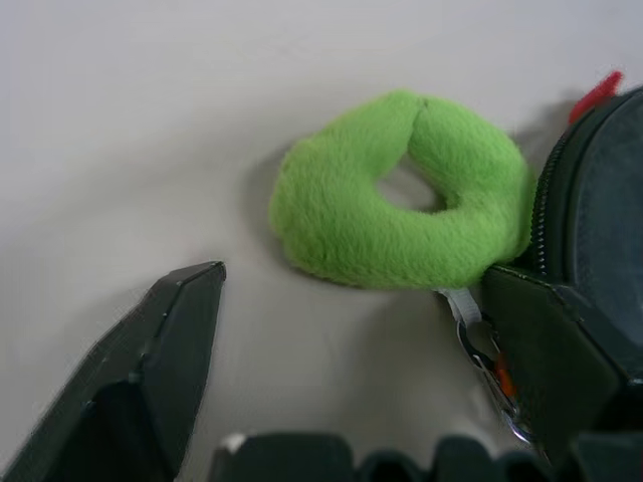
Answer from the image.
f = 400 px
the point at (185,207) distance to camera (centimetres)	10.6
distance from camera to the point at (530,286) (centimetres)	8.0
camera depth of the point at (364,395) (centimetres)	9.4
